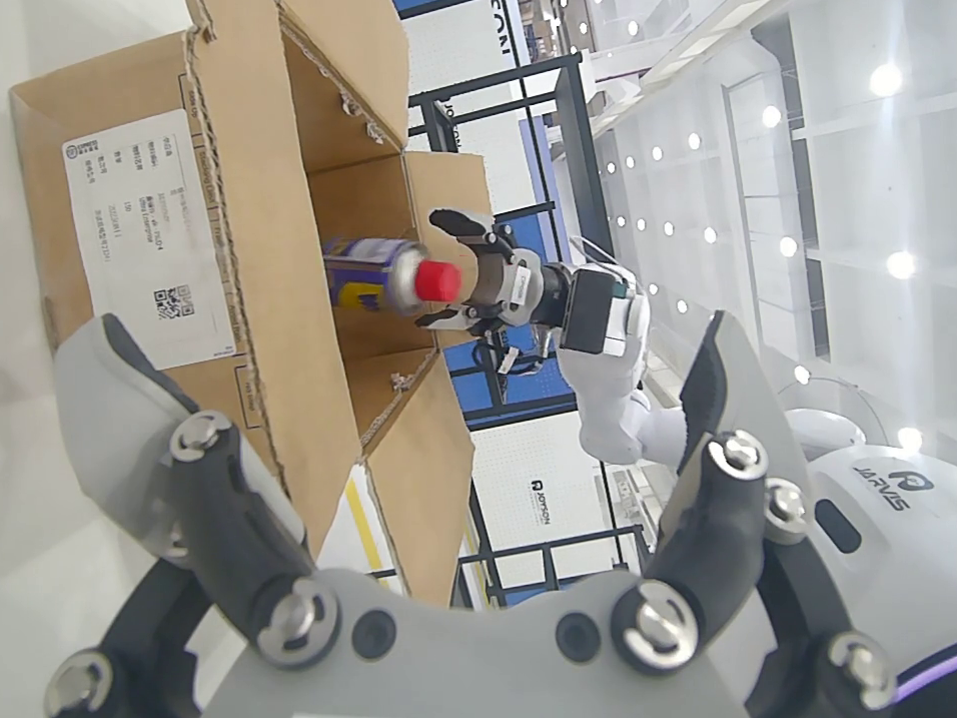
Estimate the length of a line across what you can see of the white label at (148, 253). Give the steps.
Actual size ≈ 12.7 cm
Edges: (121, 125), (172, 366)
Size in pixels = sqrt((172 - 121)^2 + (366 - 125)^2) = 246 px
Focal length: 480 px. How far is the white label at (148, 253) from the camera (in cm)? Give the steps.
Depth = focal length * actual size / size in pixels = 480 * 12.7 / 246 = 24.8 cm
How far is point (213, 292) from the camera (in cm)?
24.3
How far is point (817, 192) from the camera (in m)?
4.635
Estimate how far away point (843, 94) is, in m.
4.172
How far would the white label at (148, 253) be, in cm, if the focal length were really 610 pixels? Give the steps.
Depth = focal length * actual size / size in pixels = 610 * 12.7 / 246 = 31.5 cm
